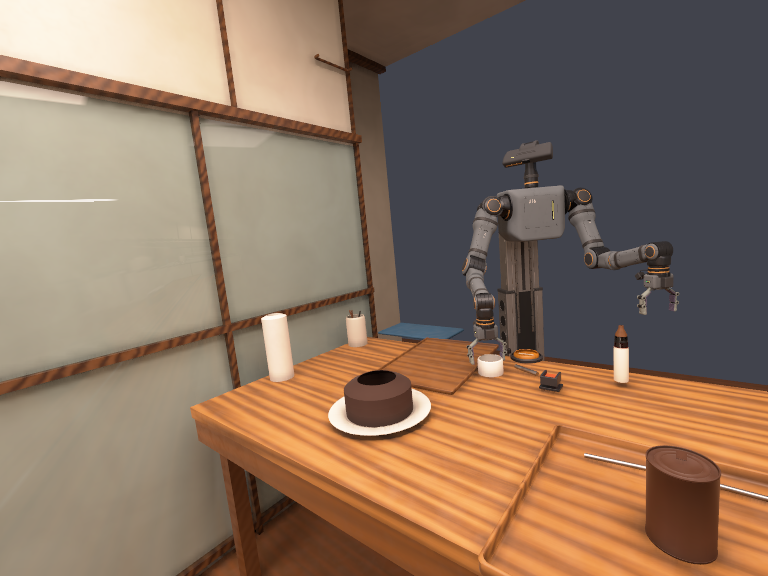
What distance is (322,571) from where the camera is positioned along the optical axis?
56.72 inches

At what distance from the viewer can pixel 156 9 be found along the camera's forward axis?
52.14 inches

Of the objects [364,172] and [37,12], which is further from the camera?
[364,172]

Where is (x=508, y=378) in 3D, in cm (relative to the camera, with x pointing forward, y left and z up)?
(130.6, -44.6, -32.4)

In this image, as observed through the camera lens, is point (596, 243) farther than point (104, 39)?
Yes

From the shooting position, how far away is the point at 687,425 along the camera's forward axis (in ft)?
3.028

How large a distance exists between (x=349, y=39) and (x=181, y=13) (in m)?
1.566

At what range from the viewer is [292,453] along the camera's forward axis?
0.965 meters

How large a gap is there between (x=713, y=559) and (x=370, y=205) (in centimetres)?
289.3

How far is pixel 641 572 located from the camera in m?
0.554

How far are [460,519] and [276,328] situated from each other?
99.6 centimetres

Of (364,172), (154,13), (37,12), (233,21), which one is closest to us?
(37,12)

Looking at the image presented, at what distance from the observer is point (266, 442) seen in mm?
1032

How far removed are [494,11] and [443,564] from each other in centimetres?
306.5

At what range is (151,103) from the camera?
1.301m

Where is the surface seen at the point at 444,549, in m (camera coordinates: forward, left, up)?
(0.660, -0.110, -0.474)

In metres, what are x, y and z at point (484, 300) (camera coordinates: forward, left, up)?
(1.309, -0.361, -0.045)

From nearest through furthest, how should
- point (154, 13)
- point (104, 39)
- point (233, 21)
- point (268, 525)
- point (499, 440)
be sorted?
point (499, 440) < point (104, 39) < point (154, 13) < point (233, 21) < point (268, 525)

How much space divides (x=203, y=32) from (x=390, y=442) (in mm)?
1683

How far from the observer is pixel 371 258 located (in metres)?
3.170

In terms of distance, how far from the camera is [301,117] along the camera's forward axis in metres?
1.832

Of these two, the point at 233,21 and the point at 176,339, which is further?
the point at 233,21

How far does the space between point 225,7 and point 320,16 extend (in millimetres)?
574
